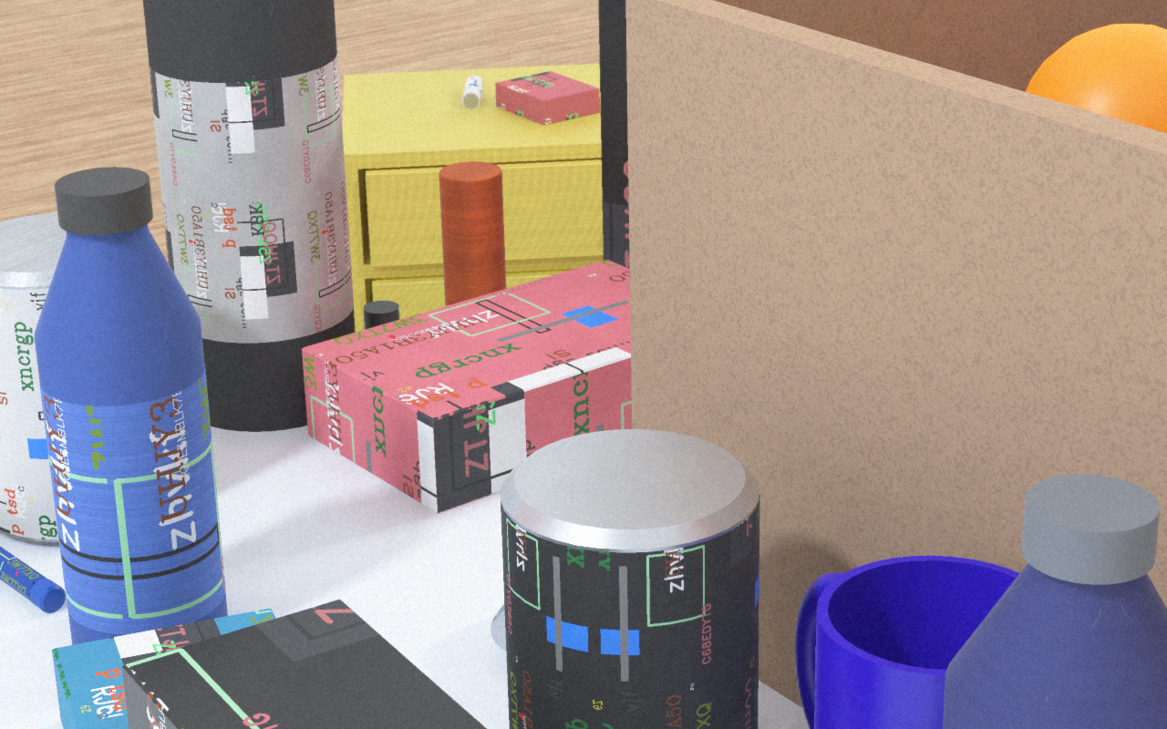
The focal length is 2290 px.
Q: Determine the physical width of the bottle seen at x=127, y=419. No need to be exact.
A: 0.05 m
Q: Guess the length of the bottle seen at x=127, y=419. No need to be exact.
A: 0.16 m
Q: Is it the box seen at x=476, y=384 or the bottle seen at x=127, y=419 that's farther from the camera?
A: the box
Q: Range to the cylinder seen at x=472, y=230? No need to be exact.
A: 1.02 m
